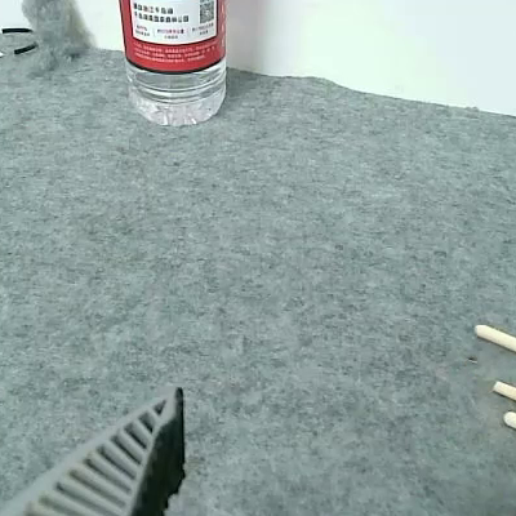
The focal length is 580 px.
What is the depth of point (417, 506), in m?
0.200
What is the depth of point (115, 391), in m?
0.230
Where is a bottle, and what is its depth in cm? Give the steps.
Position in the image: (173, 32)
Endpoints: (127, 60), (223, 60)
Span in the image = 223 - 127 = 96 px
True span ≈ 5.7 cm
Distance = focal length * true span / span in the image = 580 * 5.7 / 96 = 34.4 cm
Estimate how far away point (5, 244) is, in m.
0.288
